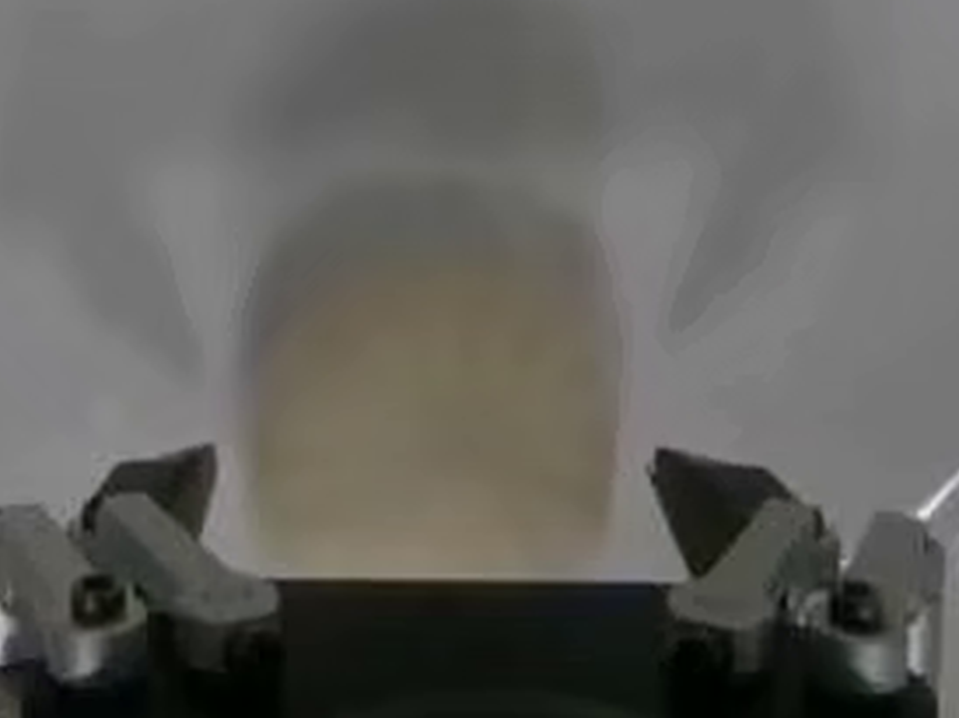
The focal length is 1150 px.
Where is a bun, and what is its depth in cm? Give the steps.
Location: (432, 373)
Endpoints: (239, 374), (621, 374)
Span in pixels = 621 - 239 = 382 px
Actual span ≈ 8.6 cm
Distance = focal length * actual span / span in pixels = 1150 * 8.6 / 382 = 25.9 cm
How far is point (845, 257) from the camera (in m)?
0.265
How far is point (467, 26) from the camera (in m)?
0.253
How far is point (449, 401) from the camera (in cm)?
25.6
